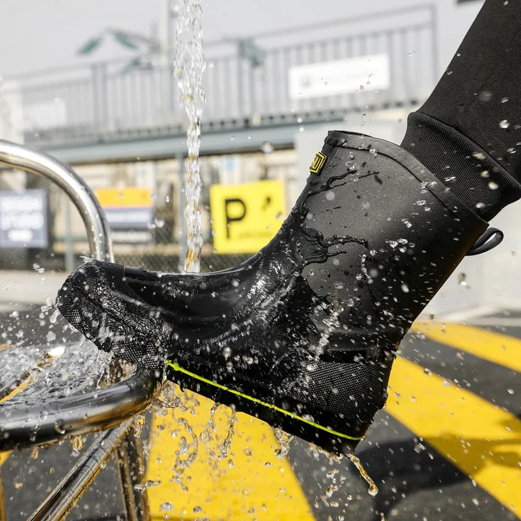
Prompt: Longest dimension, the boot sole at pixel (x=245, y=395) vs the black rubber rain boot at pixel (x=295, y=297): which is greater?
Response: black rubber rain boot

Prompt: Longest dimension, the boot pull loop at pixel (x=486, y=241) vs the green stripe on boot sole at pixel (x=258, y=401): which is greater?
Response: green stripe on boot sole

Prompt: Before I pick it up, is the boot pull loop at pixel (x=486, y=241) wider than 3.3 cm? Answer yes or no.
Response: No.

Prompt: At what distance from the camera does the black rubber rain boot at pixel (x=295, y=297) appear in cm?
Response: 77.5

Prompt: How far should the jaws open to grab the green stripe on boot sole at pixel (x=258, y=401) in cm?
Response: 0.3

